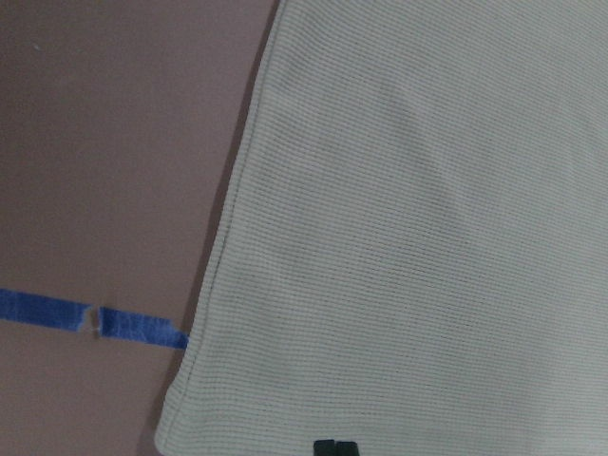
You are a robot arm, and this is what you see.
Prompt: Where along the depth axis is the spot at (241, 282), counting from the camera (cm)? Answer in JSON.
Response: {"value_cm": 17}

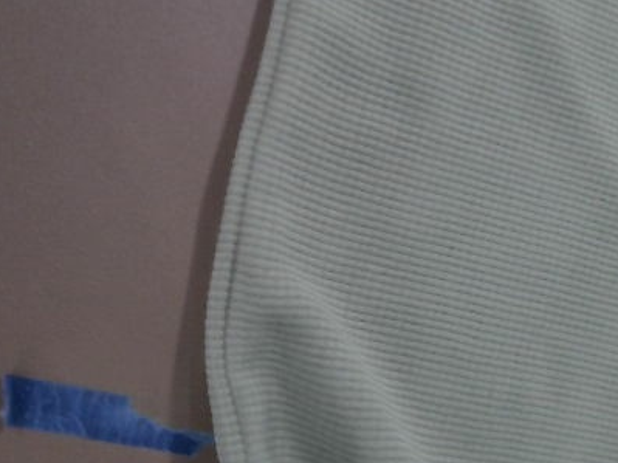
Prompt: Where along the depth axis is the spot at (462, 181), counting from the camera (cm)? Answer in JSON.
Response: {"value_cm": 17}

